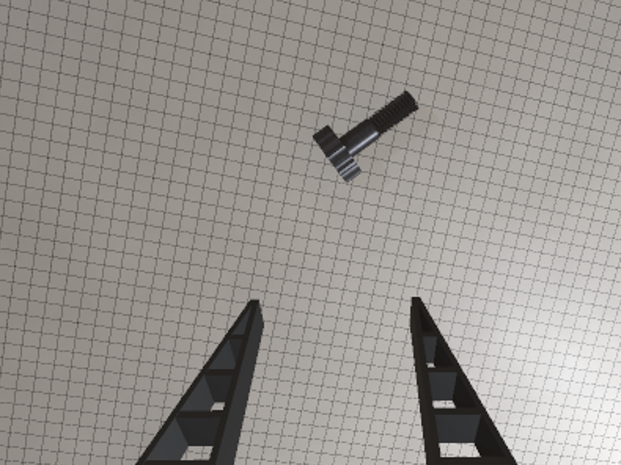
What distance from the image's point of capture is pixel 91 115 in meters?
0.288

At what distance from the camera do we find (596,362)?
1.101 ft

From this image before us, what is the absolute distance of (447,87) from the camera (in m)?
0.280

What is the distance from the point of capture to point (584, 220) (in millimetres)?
305

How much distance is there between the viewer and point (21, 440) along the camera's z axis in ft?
1.144

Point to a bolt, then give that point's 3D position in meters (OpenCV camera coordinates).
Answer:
(363,135), at (0.035, -0.062, 0.263)

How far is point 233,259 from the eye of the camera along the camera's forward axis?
0.313 metres

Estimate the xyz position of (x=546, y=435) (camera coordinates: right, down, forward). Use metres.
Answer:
(0.195, 0.165, 0.353)

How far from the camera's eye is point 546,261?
12.33 inches

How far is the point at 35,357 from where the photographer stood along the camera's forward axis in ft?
1.089

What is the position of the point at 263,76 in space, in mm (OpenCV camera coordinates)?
(-31, -106, 280)
